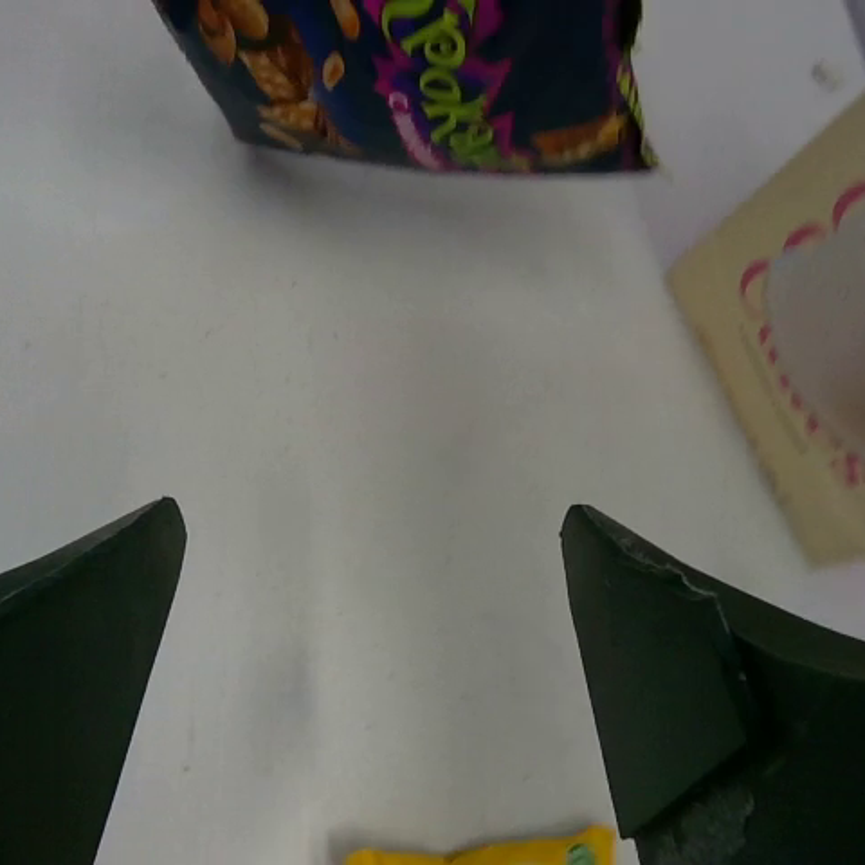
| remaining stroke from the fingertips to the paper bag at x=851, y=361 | 0.175 m |
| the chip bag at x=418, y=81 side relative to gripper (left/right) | Right |
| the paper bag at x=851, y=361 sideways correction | Right by 0.232 m |
